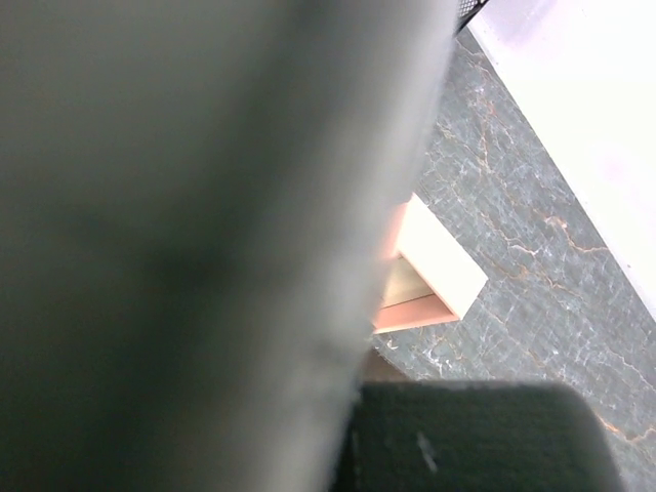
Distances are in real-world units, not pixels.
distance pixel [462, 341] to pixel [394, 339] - 8.5 cm
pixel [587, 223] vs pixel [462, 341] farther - pixel [587, 223]
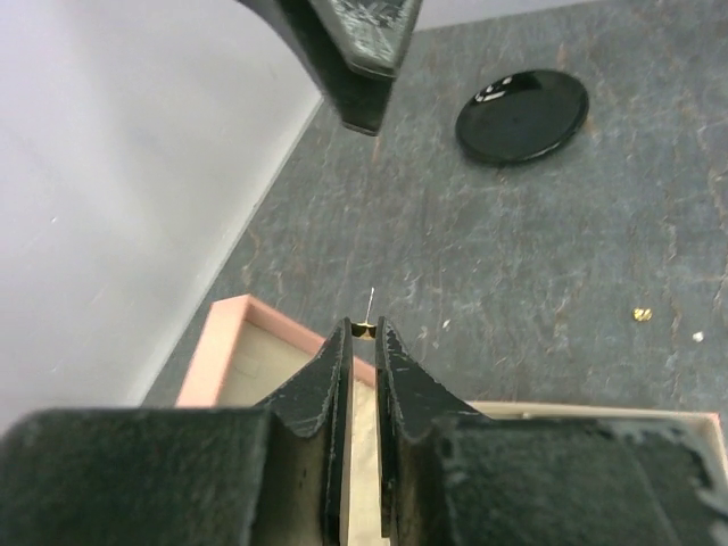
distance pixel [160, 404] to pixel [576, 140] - 57.7 cm
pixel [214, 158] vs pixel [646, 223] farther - pixel [214, 158]
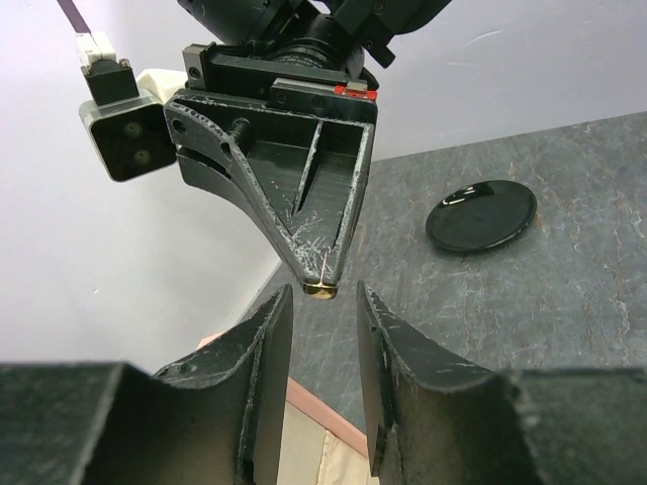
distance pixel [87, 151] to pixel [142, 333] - 26.8 cm
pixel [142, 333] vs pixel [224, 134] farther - pixel [142, 333]
